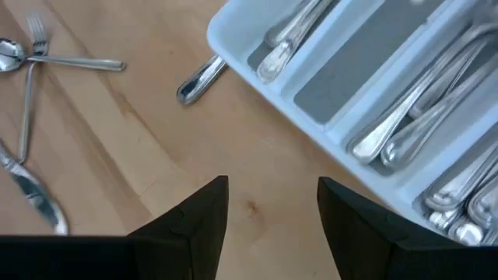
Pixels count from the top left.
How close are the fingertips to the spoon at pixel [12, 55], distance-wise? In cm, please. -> About 36.3 cm.
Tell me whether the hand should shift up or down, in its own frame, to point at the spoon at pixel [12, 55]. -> It's up in the gripper's frame.
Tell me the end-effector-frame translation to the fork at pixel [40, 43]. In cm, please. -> It's 26.1 cm to the left, 6.1 cm up and 22.4 cm forward.
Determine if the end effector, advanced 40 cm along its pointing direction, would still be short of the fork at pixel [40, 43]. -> no
